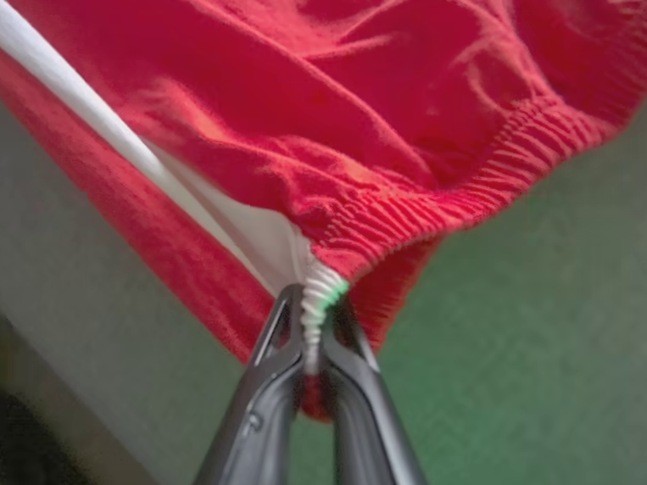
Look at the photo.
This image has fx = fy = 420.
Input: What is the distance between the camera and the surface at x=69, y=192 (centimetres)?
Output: 17.5
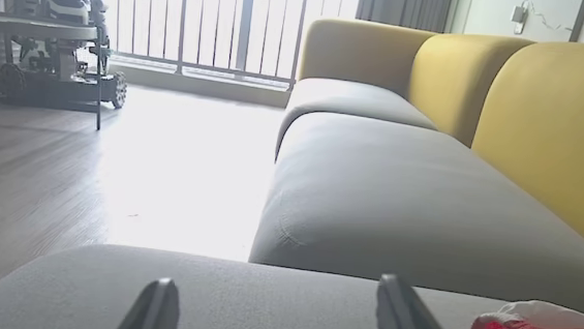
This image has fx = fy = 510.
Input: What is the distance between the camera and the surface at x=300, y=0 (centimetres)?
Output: 336.3
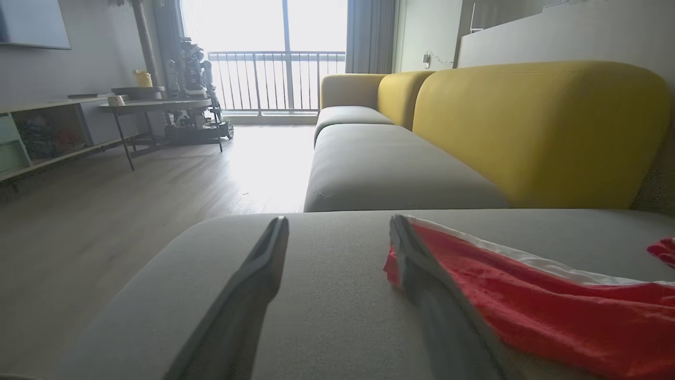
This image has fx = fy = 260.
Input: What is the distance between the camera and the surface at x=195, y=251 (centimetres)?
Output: 42.1
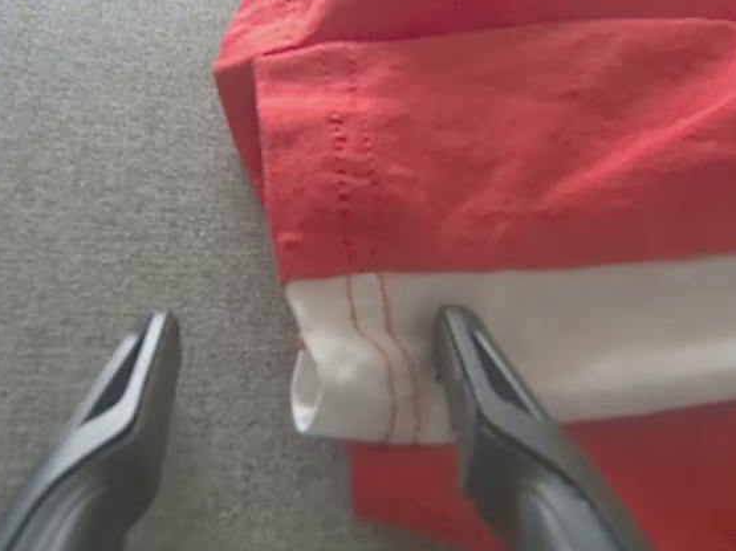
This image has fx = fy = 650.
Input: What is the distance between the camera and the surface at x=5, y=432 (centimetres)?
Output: 10.7
